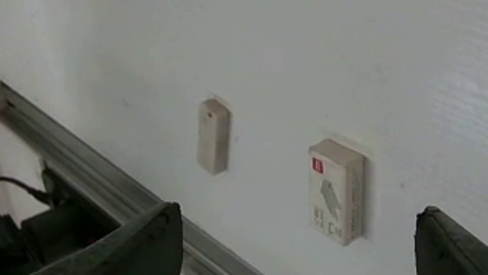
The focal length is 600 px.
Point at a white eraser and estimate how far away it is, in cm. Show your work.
Pixel: (334, 164)
Edges: (337, 142), (337, 242)
Size in the image = 242 − 142 = 100 px
Physical size ≈ 5.8 cm
Depth = focal length × physical size / size in the image = 600 × 5.8 / 100 = 34.8 cm
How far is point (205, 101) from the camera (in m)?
0.419
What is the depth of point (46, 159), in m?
0.726
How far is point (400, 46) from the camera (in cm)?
28.5
